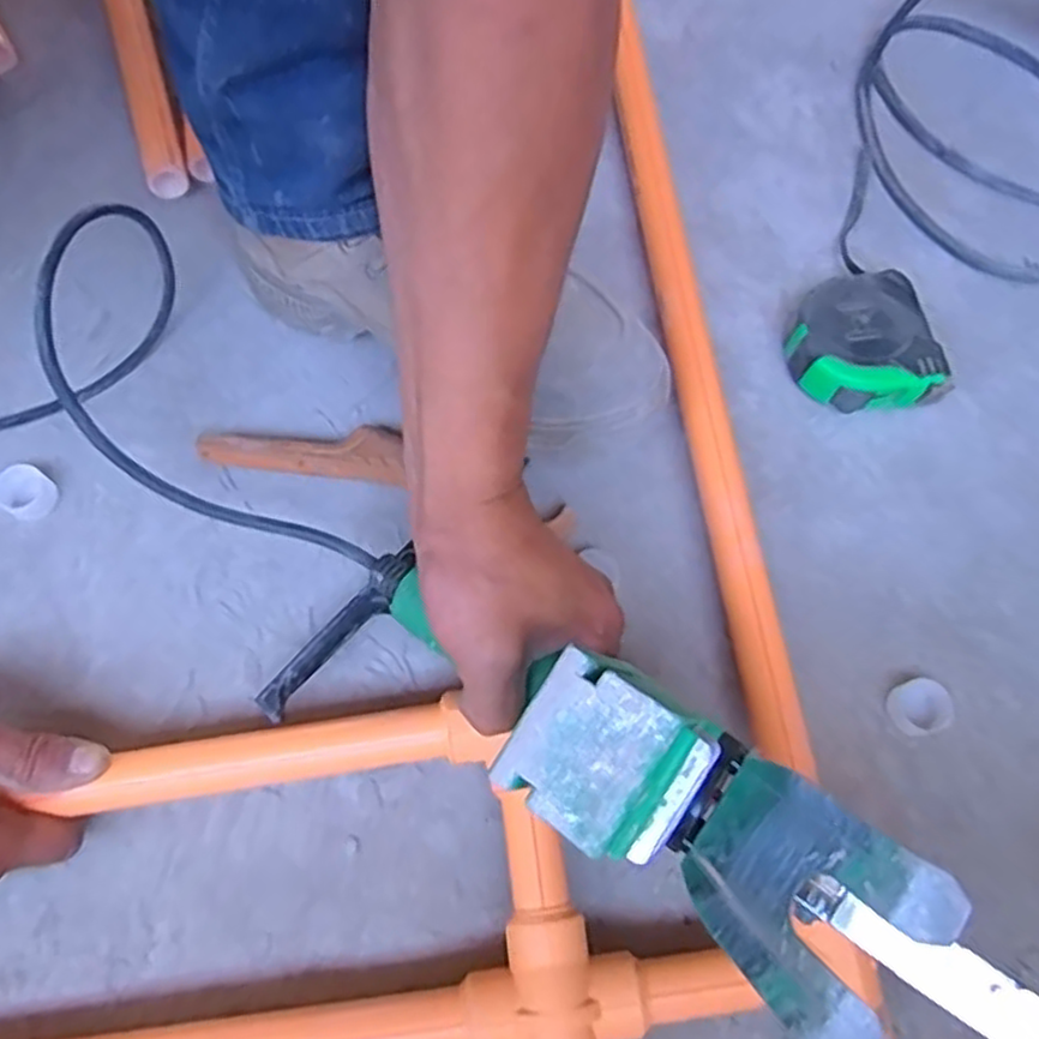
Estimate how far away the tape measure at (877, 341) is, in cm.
50.3
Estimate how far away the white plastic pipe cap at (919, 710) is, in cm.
43.2
